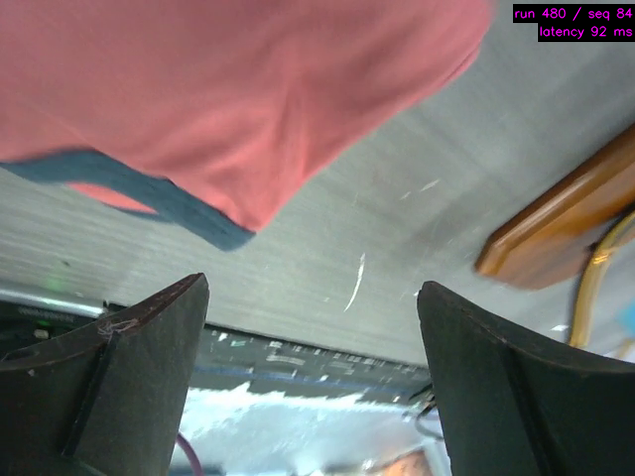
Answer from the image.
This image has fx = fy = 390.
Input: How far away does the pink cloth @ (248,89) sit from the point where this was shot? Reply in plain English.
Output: It's 18.0 cm away.
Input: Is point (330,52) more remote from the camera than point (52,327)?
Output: No.
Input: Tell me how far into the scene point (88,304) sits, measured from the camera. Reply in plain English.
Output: Estimated at 26.9 cm.
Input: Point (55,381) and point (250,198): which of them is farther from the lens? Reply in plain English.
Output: I'd go with point (250,198).
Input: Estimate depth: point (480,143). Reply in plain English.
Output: I'd estimate 24.0 cm.
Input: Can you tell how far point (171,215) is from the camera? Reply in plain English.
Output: About 22.4 cm.
